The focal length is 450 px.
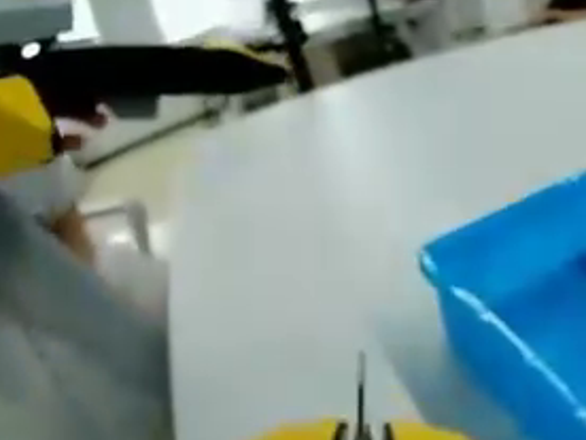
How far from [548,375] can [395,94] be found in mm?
551

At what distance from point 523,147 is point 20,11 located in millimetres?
395

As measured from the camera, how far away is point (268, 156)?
0.538 meters

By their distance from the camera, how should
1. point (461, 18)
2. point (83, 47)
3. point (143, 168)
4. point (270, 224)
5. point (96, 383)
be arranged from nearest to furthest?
1. point (83, 47)
2. point (96, 383)
3. point (270, 224)
4. point (143, 168)
5. point (461, 18)

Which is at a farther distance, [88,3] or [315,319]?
[88,3]

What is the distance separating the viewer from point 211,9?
152.86 inches

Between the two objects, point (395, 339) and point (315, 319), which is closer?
point (395, 339)

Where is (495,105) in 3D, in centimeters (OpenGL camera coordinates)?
(23.4, 13.4, -47.4)

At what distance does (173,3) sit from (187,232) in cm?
409.1

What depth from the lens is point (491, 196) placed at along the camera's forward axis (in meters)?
0.314

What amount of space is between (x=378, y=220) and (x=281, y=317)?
4.51 inches

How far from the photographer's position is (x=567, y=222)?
205 mm

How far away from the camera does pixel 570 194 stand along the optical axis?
0.201 m

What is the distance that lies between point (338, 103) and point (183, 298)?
17.25 inches

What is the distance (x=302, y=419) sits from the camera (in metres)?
0.201

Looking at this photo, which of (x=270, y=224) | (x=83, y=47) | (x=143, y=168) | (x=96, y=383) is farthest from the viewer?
(x=143, y=168)

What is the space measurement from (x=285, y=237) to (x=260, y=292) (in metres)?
0.068

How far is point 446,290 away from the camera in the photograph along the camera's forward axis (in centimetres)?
17.2

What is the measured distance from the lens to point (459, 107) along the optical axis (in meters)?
0.499

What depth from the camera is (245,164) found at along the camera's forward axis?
1.771 ft

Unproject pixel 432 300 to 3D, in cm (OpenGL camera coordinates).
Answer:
(7.8, -4.7, -24.4)

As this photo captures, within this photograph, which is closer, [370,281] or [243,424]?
[243,424]

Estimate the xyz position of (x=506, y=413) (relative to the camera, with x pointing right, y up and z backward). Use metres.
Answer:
(0.089, -0.085, -0.165)
